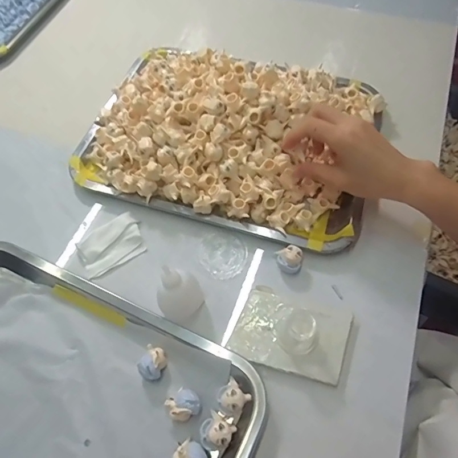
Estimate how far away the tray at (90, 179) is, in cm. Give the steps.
Endpoints: (122, 79), (354, 245)
Actual size ≈ 34.2 cm
Size in the image = sqrt((354 - 122)^2 + (245 - 79)^2) = 285 px
Focal length ≈ 360 px
Distance = focal length * actual size / size in the image = 360 * 34.2 / 285 = 43.2 cm
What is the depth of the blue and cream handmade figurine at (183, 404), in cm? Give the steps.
Endpoints: (168, 414), (198, 396)
Actual size ≈ 3.0 cm
Size in the image = sqrt((198 - 168)^2 + (414 - 396)^2) = 35 px
Distance = focal length * actual size / size in the image = 360 * 3.0 / 35 = 30.9 cm
